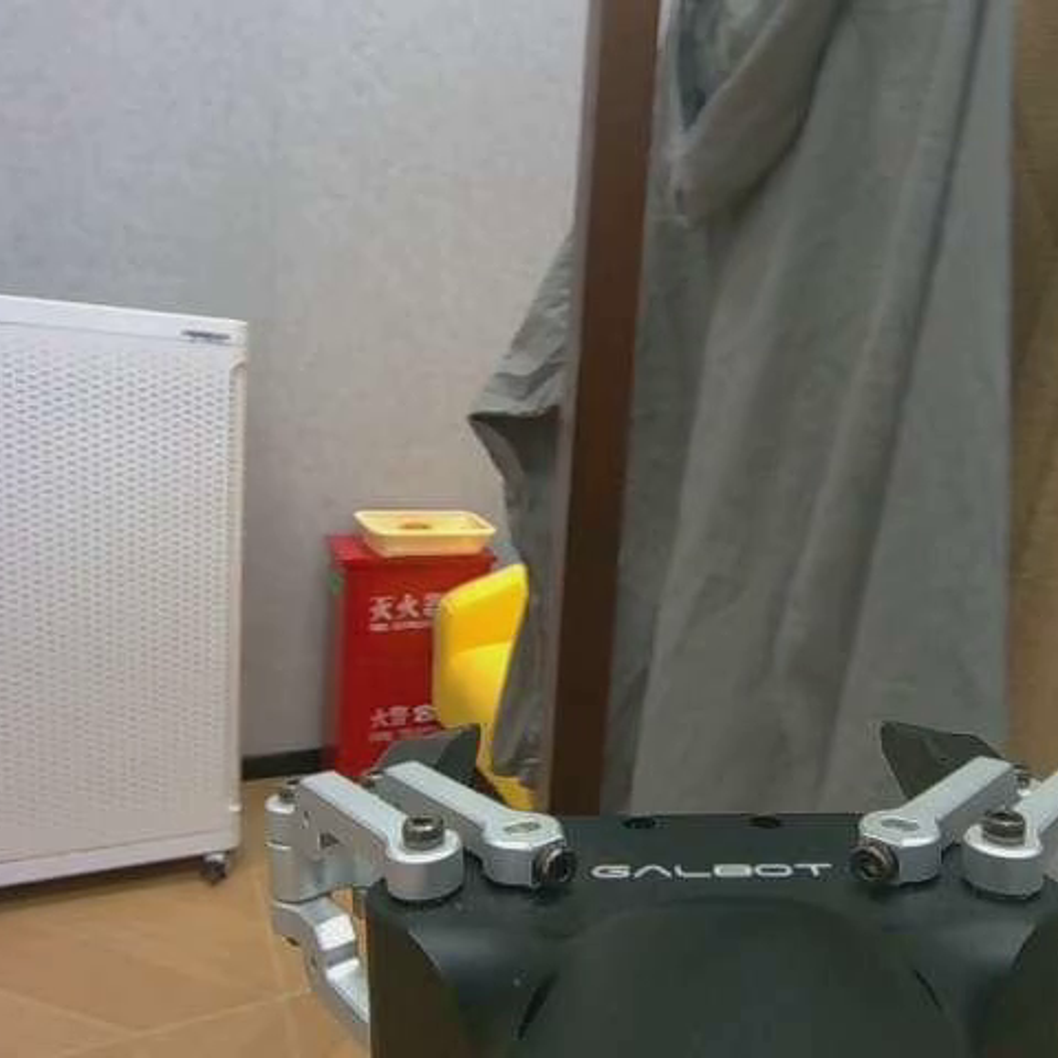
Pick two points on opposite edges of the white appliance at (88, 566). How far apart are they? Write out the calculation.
Physical size ≈ 94.1 cm
Edge pixels: (88, 307), (88, 869)
Size in pixels = 869 - 307 = 562 px
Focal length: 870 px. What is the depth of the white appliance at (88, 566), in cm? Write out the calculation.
Depth = focal length · physical size / size in pixels = 870 · 94.1 / 562 = 145.7 cm
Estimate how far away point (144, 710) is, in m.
1.473
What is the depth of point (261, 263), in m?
1.782
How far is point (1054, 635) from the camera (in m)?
0.329
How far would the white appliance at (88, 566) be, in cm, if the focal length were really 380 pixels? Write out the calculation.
Depth = focal length · physical size / size in pixels = 380 · 94.1 / 562 = 63.6 cm
